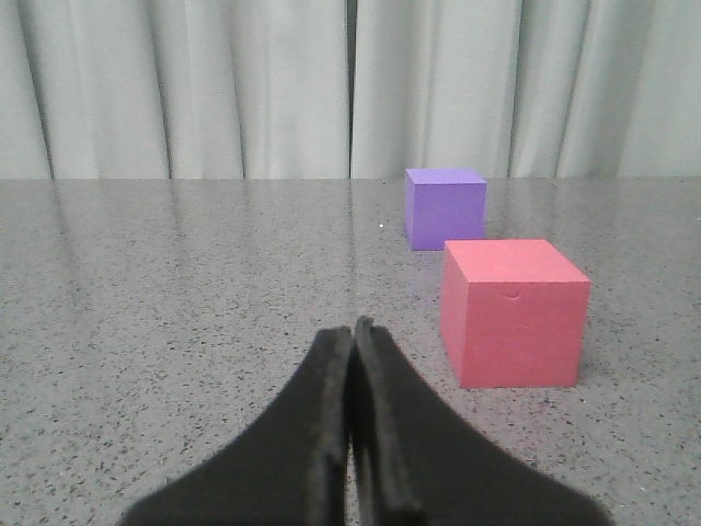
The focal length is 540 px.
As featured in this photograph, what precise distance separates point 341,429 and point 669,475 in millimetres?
206

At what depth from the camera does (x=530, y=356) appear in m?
0.274

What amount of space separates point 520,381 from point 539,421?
2.7 cm

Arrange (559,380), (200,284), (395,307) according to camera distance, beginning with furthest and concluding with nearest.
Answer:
(200,284), (395,307), (559,380)

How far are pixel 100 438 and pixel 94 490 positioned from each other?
3.2 centimetres

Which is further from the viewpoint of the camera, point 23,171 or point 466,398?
point 23,171

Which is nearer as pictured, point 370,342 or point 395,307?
point 370,342

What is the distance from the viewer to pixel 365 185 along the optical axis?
68.7cm

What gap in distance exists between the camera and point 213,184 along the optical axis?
0.696 metres

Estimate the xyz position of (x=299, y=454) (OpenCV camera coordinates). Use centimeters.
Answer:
(-0.7, 2.8, 6.9)

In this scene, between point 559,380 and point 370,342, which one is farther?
point 559,380

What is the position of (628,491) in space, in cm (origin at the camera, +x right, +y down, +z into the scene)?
(11.0, 10.0, 21.5)

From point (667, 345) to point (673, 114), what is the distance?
50.7 cm

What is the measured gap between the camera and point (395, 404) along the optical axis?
0.274ft

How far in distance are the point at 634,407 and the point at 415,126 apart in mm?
511

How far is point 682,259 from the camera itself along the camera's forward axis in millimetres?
448

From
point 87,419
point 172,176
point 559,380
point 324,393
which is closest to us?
point 324,393

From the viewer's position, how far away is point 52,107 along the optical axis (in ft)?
2.256

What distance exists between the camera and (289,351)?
1.031 ft

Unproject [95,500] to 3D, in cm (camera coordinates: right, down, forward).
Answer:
(-10.0, 10.2, 21.2)

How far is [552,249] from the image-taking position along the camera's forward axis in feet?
0.988

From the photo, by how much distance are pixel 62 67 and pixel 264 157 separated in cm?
26.6

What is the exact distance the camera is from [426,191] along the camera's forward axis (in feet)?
1.478
